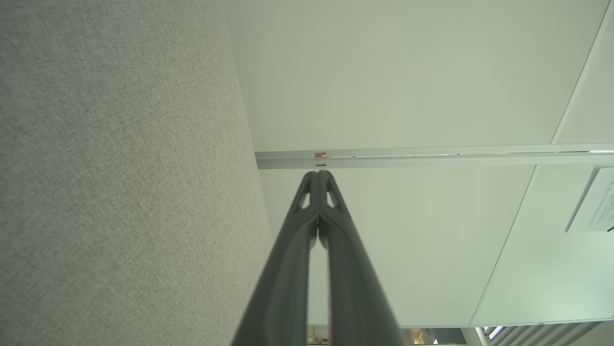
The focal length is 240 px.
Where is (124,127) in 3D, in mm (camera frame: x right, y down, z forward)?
(-130, -28, 165)

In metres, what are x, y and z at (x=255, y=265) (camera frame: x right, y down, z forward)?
(-0.094, 0.189, 0.441)

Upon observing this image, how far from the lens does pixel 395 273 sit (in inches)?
37.99

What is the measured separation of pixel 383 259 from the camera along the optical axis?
3.084ft

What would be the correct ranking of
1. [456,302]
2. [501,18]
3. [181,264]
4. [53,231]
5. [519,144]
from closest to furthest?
1. [53,231]
2. [181,264]
3. [501,18]
4. [519,144]
5. [456,302]

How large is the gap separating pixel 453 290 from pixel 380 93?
2.972 ft

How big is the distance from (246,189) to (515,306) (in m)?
1.329

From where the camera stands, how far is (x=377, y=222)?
864mm

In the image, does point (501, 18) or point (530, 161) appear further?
point (530, 161)

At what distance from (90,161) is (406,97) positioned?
0.710m

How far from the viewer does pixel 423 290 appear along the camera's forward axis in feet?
3.259

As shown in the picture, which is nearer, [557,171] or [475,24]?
[475,24]

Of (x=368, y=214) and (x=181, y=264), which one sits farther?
(x=368, y=214)

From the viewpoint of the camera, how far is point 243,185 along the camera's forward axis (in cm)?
38.8

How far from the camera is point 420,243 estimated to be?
2.887 feet

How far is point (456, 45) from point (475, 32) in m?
0.049

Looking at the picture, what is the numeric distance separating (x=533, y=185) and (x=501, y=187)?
0.104 metres

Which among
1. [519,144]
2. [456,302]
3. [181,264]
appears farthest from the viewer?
[456,302]

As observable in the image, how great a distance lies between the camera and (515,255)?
0.870 metres

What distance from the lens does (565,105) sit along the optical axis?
622mm

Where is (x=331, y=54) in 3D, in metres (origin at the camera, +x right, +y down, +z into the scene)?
(0.071, -0.307, 0.645)

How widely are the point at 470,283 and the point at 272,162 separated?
96.9cm

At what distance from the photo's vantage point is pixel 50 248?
0.120 metres
